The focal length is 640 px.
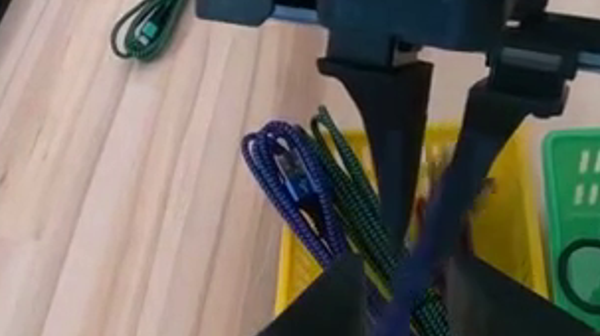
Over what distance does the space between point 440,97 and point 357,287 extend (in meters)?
0.312

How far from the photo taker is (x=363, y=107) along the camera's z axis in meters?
0.219

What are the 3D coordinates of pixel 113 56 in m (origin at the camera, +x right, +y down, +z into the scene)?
(-0.133, -0.080, 0.474)

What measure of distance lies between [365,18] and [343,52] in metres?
0.050

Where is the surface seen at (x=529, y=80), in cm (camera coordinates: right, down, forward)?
(7.0, -2.7, 19.1)

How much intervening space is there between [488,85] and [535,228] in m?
0.091

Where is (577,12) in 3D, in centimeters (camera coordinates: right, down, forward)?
(17.7, -9.9, 39.5)

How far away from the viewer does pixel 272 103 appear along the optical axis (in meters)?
0.414

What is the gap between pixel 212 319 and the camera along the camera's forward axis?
1.128ft

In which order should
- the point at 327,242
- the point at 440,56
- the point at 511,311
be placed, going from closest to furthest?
the point at 511,311, the point at 327,242, the point at 440,56

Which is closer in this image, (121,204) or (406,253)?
(406,253)

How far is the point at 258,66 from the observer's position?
434 mm

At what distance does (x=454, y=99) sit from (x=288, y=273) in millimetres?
166

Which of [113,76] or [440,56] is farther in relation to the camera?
[113,76]

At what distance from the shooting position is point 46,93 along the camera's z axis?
0.469 meters

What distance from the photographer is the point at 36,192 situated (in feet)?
1.380

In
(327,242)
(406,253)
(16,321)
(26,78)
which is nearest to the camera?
(406,253)

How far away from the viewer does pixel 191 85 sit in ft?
1.442

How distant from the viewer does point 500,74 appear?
7.55 inches

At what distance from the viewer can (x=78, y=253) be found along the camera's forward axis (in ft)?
1.273

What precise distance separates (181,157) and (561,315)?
348 millimetres

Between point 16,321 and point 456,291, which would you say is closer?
point 456,291

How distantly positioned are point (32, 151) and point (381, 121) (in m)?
0.302
